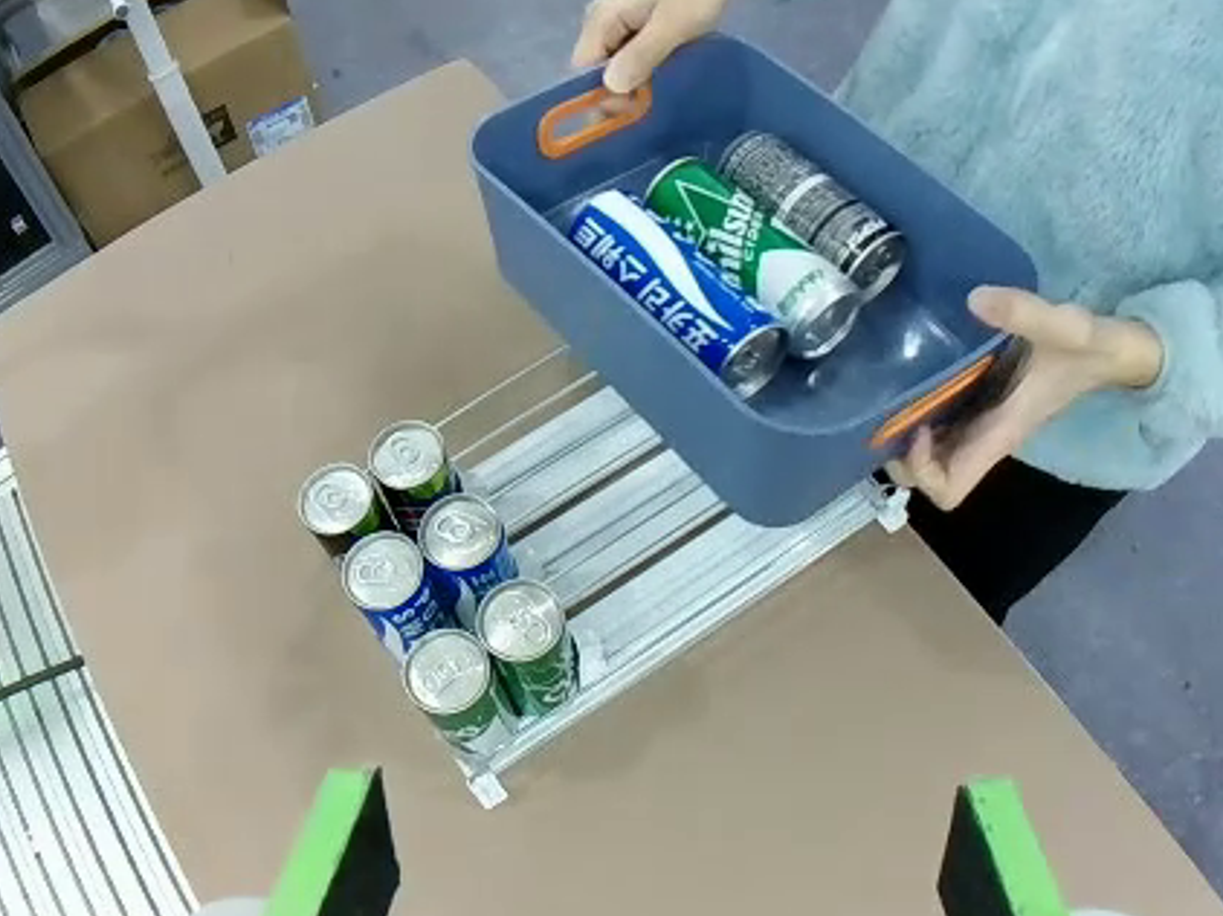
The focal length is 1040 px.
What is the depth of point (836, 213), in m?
0.583
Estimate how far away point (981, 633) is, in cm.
74.1
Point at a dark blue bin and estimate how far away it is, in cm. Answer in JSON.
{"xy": [778, 453], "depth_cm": 49.9}
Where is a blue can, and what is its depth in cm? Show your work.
Pixel: (740, 340)
Edge pixels: (586, 204), (773, 372)
Apparent span = √((773 − 586)² + (372 − 204)²) = 251 px
Real span ≈ 14.2 cm
Depth = focal length × real span ÷ apparent span = 1040 × 14.2 ÷ 251 = 58.8 cm
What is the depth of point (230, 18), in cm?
187.2
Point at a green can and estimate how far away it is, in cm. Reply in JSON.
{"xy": [815, 302], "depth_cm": 55.4}
